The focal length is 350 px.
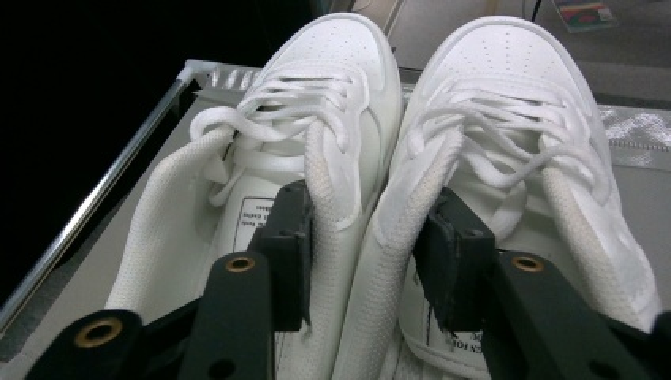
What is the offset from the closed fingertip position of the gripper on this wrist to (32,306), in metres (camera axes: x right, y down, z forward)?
(-0.205, 0.069, 0.109)

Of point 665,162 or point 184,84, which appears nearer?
point 665,162

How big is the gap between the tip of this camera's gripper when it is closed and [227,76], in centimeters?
23.7

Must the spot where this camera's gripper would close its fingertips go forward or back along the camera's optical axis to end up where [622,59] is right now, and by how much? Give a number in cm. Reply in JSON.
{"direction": "forward", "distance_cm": 117.6}

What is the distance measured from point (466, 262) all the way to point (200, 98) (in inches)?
11.11

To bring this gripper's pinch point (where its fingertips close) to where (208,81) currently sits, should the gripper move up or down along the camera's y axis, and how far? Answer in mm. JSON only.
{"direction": "up", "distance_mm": 101}

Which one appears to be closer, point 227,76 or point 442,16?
point 227,76

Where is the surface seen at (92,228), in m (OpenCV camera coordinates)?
(-0.179, 0.029, 0.252)

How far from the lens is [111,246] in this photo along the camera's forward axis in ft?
0.780

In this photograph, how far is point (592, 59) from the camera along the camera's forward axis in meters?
1.316

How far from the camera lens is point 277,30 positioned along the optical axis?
1083mm

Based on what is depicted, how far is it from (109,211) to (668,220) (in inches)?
14.84

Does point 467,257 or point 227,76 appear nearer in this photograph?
point 467,257

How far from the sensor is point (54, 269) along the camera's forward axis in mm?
235

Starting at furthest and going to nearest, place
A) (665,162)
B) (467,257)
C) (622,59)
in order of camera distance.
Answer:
1. (622,59)
2. (665,162)
3. (467,257)

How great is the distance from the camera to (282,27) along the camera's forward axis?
3.561ft

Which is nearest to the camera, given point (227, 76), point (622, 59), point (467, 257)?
point (467, 257)

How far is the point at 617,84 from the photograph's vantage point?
1.227 m

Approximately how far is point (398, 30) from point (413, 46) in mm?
119

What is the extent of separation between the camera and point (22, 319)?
8.53 inches

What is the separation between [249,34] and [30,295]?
100.4cm

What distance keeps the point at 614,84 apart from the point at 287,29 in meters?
1.177

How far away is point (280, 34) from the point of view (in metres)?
1.098

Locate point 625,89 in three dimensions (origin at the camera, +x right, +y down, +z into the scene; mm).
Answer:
(1033, -355, 1211)

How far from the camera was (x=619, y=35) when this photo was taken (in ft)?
4.461

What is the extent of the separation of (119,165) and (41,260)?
8.2 centimetres

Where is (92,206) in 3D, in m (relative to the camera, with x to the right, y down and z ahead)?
(-0.177, 0.012, 0.250)
